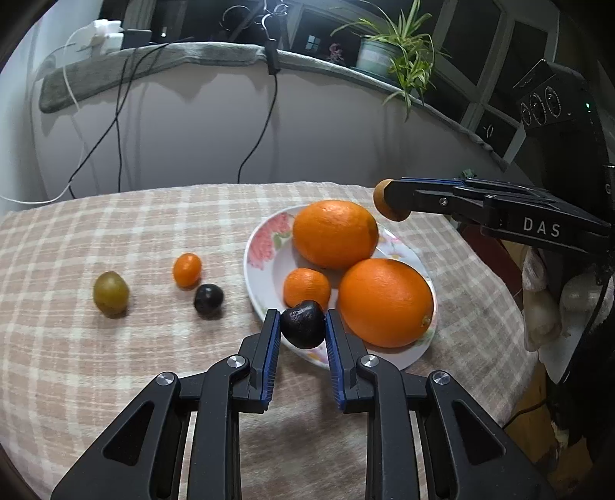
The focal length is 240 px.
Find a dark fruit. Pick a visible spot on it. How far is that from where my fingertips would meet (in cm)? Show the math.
Where the fingertips would meet: at (302, 317), depth ≈ 13.1 cm
Dark fruit: at (302, 323), depth ≈ 11.1 cm
Forward = object depth − fingertip depth = 11.1 − 13.1 = -2.0 cm
Right of the fingertips ≈ 0.0 cm
Down from the fingertips ≈ -0.2 cm
Distance = √(forward² + right² + down²) = √((-2.0)² + 0.0² + (-0.2)²) = 2.0 cm
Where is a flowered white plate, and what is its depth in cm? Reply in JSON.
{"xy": [270, 257], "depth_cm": 19.5}
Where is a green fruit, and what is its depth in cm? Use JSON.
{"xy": [112, 292], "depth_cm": 12.9}
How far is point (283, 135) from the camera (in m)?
0.423
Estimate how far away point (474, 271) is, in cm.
30.5
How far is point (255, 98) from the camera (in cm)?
34.6
